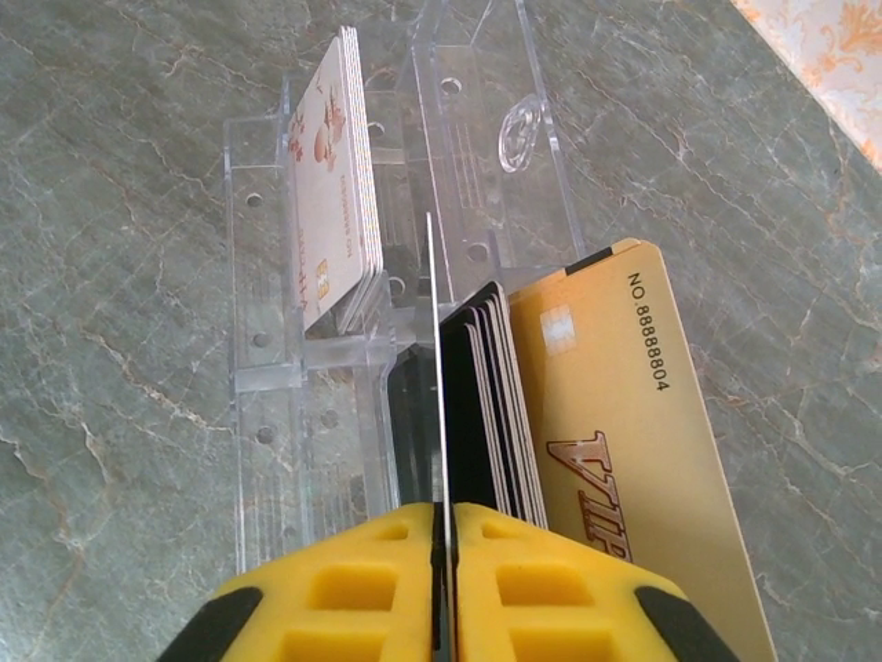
### am I lined up on the orange-gold card to within 5 centimetres
yes

### Along the approach vector, what's the offset from the TCP to the orange-gold card? Measure in centimetres.
1.9 centimetres

